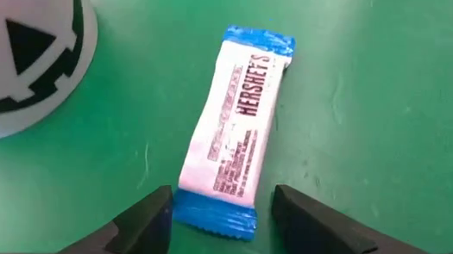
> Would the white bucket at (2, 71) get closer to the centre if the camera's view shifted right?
no
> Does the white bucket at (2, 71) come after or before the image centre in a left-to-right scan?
before
